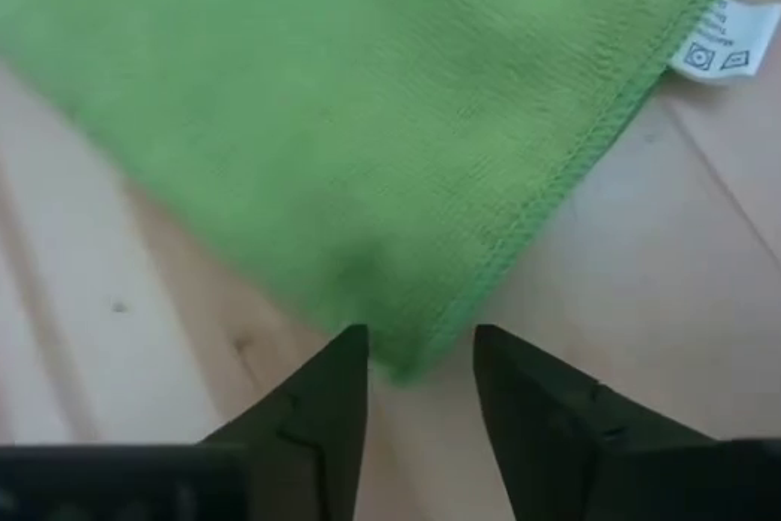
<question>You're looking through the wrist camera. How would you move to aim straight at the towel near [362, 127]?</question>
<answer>Go 14 mm to the left and 43 mm up.</answer>
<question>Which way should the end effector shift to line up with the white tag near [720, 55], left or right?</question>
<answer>Right.</answer>
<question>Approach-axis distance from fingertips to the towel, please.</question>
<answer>I'd say 33 mm.</answer>
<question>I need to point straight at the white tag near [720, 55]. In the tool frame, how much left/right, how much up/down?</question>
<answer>Aligning the claw with the white tag near [720, 55] in the end effector's frame takes 66 mm to the right and 60 mm up.</answer>
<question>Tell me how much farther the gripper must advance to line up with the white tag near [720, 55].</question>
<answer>About 20 mm, forward only.</answer>
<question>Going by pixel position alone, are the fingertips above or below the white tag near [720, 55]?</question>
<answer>The fingertips appear below the white tag near [720, 55] in the picture.</answer>
